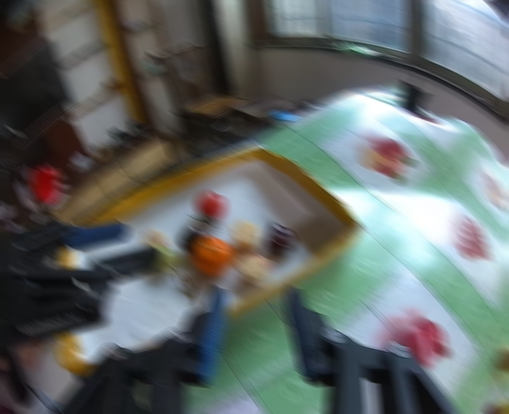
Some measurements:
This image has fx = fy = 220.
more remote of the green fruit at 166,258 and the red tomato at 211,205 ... The red tomato.
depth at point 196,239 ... 8 in.
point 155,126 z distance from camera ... 69 in.
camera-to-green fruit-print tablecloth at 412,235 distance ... 8 in.
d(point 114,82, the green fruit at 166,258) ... 75 in.
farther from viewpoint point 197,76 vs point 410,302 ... Point 197,76.
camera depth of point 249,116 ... 49 in.
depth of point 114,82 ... 52 in.
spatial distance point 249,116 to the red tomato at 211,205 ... 45 in.
